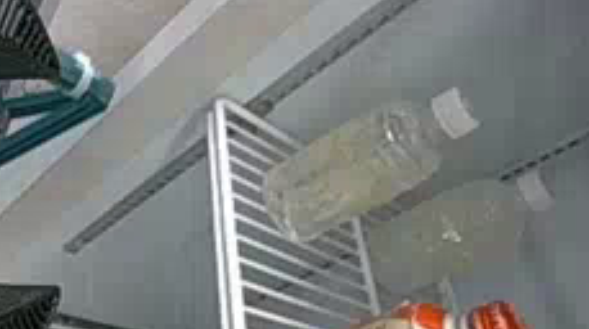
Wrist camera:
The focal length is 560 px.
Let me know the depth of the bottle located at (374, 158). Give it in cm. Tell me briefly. The z-distance from the camera to the bottle located at (374, 158) is 37 centimetres.
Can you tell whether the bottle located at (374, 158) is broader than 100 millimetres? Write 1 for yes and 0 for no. 0
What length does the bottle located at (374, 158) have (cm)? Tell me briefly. The longest measurement of the bottle located at (374, 158) is around 15 centimetres.
